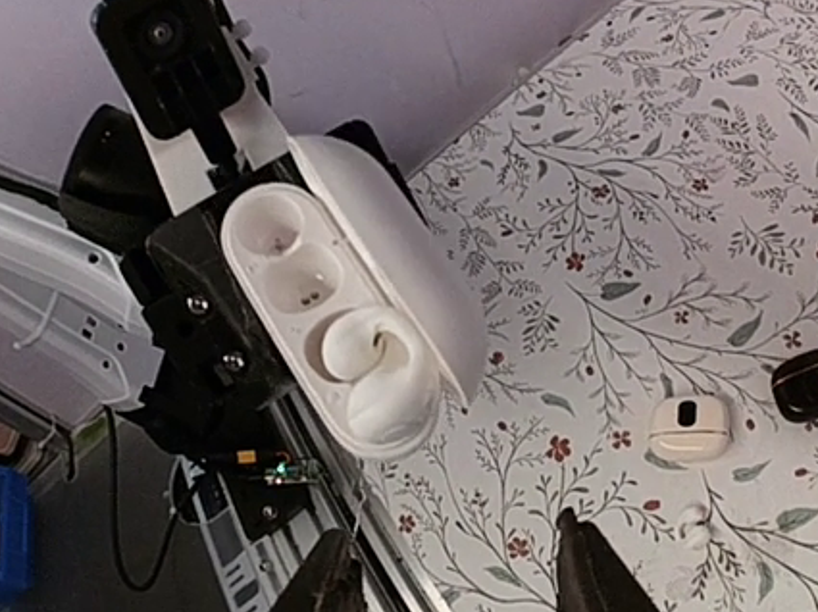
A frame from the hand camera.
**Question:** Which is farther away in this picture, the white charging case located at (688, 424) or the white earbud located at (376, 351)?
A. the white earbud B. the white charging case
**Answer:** B.

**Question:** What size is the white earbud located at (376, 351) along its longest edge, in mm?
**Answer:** 26 millimetres.

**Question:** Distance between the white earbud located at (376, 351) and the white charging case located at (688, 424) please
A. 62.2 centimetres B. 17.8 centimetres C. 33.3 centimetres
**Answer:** C.

